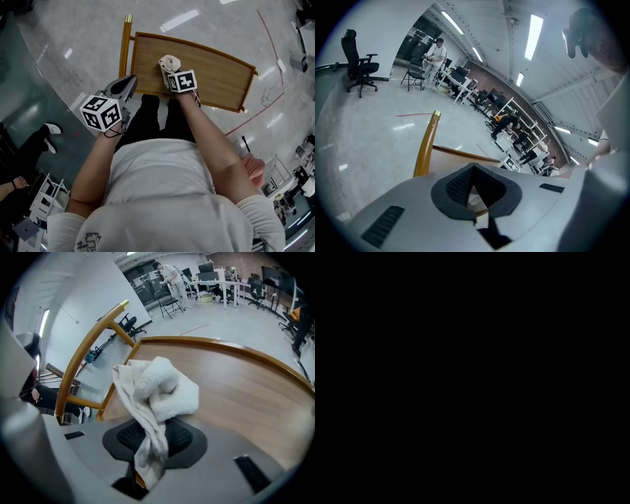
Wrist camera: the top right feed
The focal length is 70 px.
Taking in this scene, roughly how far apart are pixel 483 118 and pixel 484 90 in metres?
1.489

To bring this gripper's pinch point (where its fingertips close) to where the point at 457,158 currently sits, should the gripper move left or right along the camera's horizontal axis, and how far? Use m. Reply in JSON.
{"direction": "left", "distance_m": 0.077}

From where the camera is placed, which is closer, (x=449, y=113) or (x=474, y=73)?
(x=449, y=113)

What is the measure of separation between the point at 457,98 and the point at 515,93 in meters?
3.594

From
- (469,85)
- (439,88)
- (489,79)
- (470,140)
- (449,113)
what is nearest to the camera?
(470,140)

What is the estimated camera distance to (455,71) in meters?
2.427

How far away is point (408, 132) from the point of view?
2.883 feet

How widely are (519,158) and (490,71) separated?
18.130 ft

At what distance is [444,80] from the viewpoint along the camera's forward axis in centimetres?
297.8

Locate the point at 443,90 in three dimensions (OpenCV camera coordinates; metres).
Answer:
(-1.241, -1.594, 2.927)

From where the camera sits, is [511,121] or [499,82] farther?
[499,82]

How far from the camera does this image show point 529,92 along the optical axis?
317.1 cm

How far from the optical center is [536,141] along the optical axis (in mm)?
3588

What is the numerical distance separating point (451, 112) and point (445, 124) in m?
0.715

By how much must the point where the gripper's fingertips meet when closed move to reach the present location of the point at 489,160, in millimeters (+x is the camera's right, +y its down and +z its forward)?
(115, 180, 384)

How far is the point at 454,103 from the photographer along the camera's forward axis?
2.694 m

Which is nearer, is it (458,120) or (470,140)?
(470,140)

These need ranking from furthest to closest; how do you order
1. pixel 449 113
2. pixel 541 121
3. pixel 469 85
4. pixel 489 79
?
pixel 489 79 > pixel 541 121 > pixel 469 85 > pixel 449 113

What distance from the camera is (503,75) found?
12.971 ft

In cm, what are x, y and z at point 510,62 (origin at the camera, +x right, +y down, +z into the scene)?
(157.1, -264.3, 227.1)

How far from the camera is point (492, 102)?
14.561 ft

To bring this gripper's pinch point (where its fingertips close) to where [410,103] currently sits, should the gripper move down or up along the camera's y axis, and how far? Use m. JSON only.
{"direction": "up", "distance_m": 0.553}

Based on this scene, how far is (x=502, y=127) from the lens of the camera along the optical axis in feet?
9.188

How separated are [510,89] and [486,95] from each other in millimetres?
1759

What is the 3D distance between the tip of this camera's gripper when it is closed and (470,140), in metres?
1.682

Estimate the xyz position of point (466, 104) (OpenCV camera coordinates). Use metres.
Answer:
(-0.279, -1.252, 3.951)

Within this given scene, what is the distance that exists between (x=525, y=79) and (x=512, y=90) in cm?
140.9
